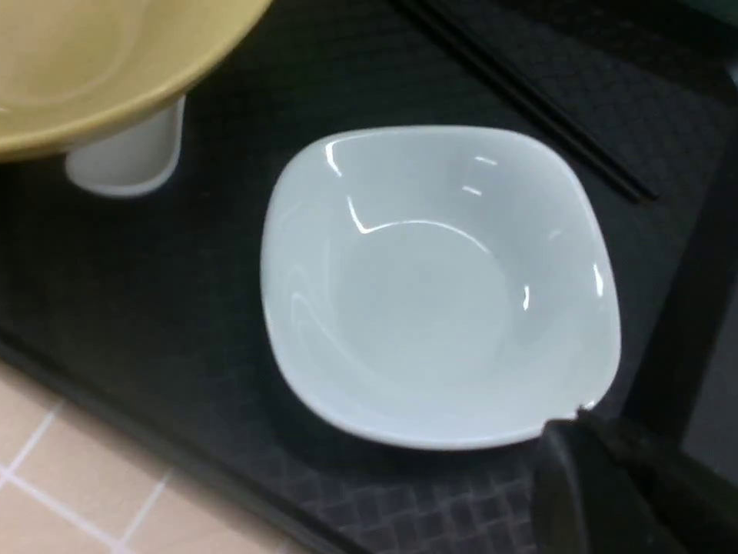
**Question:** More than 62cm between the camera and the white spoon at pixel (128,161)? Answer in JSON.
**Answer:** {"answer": false}

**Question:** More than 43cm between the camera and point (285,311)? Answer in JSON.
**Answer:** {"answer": false}

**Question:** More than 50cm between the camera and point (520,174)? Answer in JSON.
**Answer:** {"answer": false}

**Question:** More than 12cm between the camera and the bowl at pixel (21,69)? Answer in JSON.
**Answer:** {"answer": true}

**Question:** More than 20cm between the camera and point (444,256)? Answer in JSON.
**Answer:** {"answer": true}

